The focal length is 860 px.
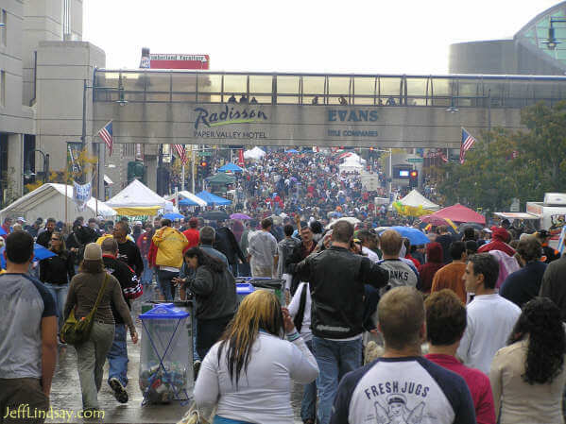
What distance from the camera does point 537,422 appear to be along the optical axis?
4.58m

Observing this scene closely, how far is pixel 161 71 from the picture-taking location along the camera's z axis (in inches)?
1737

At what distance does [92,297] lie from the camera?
8187mm

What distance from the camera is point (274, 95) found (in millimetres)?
44094

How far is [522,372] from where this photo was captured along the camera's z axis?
4614mm

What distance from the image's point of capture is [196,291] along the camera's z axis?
911 cm

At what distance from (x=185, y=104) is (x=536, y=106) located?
17.2 metres

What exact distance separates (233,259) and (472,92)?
30.9 m

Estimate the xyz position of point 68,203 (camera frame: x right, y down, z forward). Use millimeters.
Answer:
(-6934, -275, 27809)

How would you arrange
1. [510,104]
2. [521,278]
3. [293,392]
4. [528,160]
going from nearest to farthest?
[521,278] → [293,392] → [528,160] → [510,104]

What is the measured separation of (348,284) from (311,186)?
56.9 metres

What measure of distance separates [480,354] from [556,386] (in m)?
1.13

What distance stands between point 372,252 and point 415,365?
7530 millimetres

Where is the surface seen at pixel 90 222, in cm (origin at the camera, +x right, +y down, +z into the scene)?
(-437, 24, 1951)

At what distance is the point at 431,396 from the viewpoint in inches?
137

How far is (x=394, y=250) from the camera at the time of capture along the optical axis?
28.0 feet

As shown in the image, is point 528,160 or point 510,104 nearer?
point 528,160

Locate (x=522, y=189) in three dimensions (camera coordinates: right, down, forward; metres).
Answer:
(10.27, -0.97, 36.97)

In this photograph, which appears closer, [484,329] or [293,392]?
[484,329]

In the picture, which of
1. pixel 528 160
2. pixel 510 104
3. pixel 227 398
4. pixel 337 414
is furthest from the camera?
pixel 510 104

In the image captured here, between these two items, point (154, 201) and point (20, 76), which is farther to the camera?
point (20, 76)

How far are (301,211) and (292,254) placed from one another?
37.9 m

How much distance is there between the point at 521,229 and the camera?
20.8 meters
